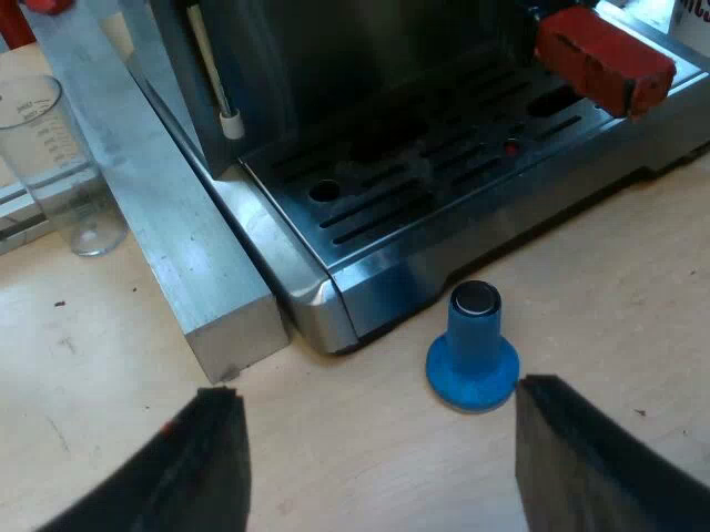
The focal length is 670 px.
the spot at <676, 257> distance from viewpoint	41 cm
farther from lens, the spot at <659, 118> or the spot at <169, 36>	the spot at <659, 118>
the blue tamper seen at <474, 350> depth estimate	33 cm
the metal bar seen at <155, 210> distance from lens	41 cm
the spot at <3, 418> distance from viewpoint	39 cm
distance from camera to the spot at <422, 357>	39 cm
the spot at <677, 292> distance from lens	40 cm
